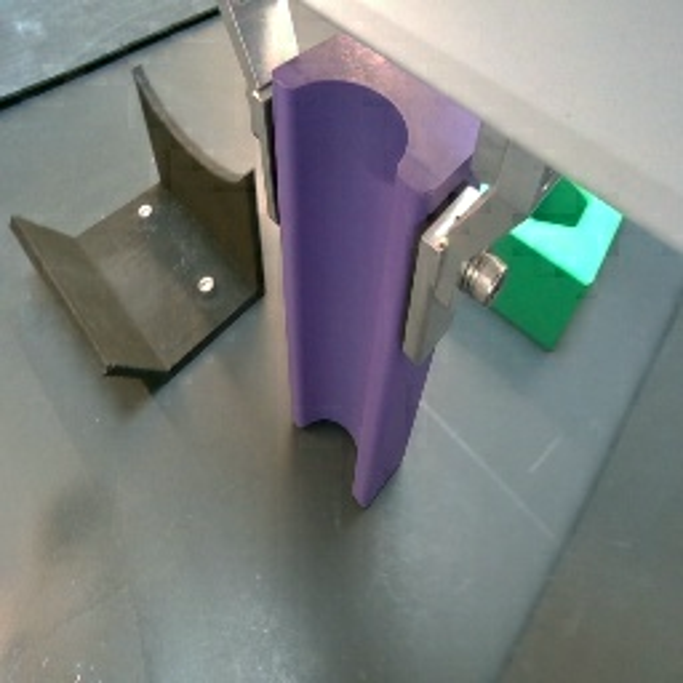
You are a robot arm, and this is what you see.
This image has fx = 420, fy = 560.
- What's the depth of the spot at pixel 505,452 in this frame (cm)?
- Around 23.9cm.
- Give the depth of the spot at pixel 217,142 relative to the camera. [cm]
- 36.3cm, roughly.
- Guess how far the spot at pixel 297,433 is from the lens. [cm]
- Roughly 23.9cm.
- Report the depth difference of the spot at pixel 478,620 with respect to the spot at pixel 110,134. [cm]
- Looks like -16.4cm.
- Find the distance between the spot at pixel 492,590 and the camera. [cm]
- Roughly 20.4cm.
